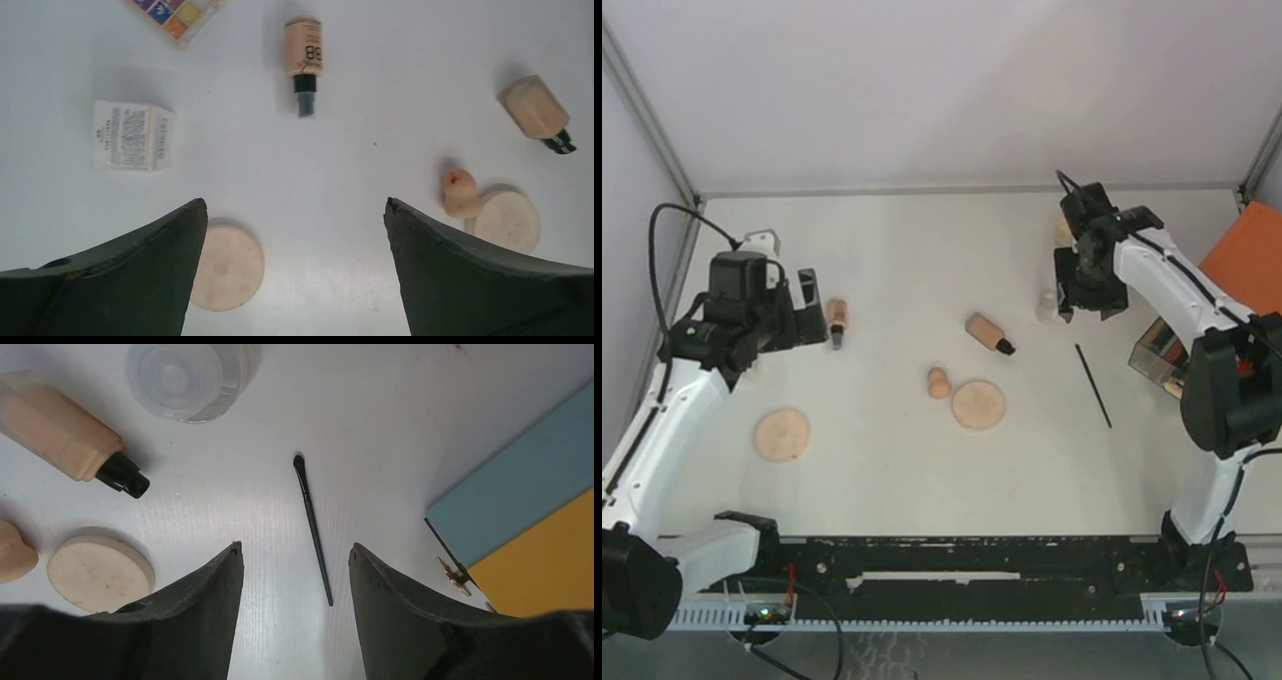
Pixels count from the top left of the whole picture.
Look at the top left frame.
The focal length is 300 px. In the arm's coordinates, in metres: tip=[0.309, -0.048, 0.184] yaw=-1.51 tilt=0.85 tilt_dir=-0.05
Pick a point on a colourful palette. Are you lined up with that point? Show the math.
Colourful palette: at (179, 15)
Where the gripper would land if lowered straight down: (276, 180)
Error right in the image ≈ -0.095 m
Error up in the image ≈ 0.165 m
Image right, in the arm's axes = (cos(yaw), sin(yaw)) = (cos(-1.51), sin(-1.51)) = (0.061, -0.998)
Image up, in the arm's axes = (-sin(yaw), cos(yaw)) = (0.998, 0.061)
Move = error right · image right + error up · image up = -0.095 · (0.061, -0.998) + 0.165 · (0.998, 0.061) = (0.159, 0.105) m
New position = tip + move = (0.309, -0.048) + (0.159, 0.105) = (0.468, 0.057) m
Distance to move = √(0.159² + 0.105²) = 0.191 m
Lined up (within 0.02 m)? 0.191 ≥ 0.02, so no
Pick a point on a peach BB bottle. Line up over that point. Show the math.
Peach BB bottle: at (303, 57)
Where the gripper would land if lowered straight down: (276, 180)
Error right in the image ≈ 0.023 m
Error up in the image ≈ 0.119 m
Image right, in the arm's axes = (cos(yaw), sin(yaw)) = (cos(-1.51), sin(-1.51)) = (0.061, -0.998)
Image up, in the arm's axes = (-sin(yaw), cos(yaw)) = (0.998, 0.061)
Move = error right · image right + error up · image up = 0.023 · (0.061, -0.998) + 0.119 · (0.998, 0.061) = (0.120, -0.016) m
New position = tip + move = (0.309, -0.048) + (0.120, -0.016) = (0.429, -0.064) m
Distance to move = √(0.120² + (-0.016)²) = 0.121 m
Lined up before moving (within 0.02 m)? 0.121 ≥ 0.02, so no
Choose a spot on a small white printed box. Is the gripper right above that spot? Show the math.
Small white printed box: at (131, 135)
Where the gripper would land if lowered straight down: (276, 180)
Error right in the image ≈ -0.122 m
Error up in the image ≈ 0.042 m
Image right, in the arm's axes = (cos(yaw), sin(yaw)) = (cos(-1.51), sin(-1.51)) = (0.061, -0.998)
Image up, in the arm's axes = (-sin(yaw), cos(yaw)) = (0.998, 0.061)
Move = error right · image right + error up · image up = -0.122 · (0.061, -0.998) + 0.042 · (0.998, 0.061) = (0.034, 0.124) m
New position = tip + move = (0.309, -0.048) + (0.034, 0.124) = (0.343, 0.076) m
Distance to move = √(0.034² + 0.124²) = 0.129 m
Lined up (within 0.02 m)? 0.129 ≥ 0.02, so no
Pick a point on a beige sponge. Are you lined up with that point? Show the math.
Beige sponge: at (460, 194)
Where the gripper would land if lowered straight down: (276, 180)
Error right in the image ≈ 0.194 m
Error up in the image ≈ -0.016 m
Image right, in the arm's axes = (cos(yaw), sin(yaw)) = (cos(-1.51), sin(-1.51)) = (0.061, -0.998)
Image up, in the arm's axes = (-sin(yaw), cos(yaw)) = (0.998, 0.061)
Move = error right · image right + error up · image up = 0.194 · (0.061, -0.998) + (-0.016) · (0.998, 0.061) = (-0.004, -0.195) m
New position = tip + move = (0.309, -0.048) + (-0.004, -0.195) = (0.305, -0.243) m
Distance to move = √((-0.004)² + (-0.195)²) = 0.195 m
Lined up (within 0.02 m)? 0.195 ≥ 0.02, so no
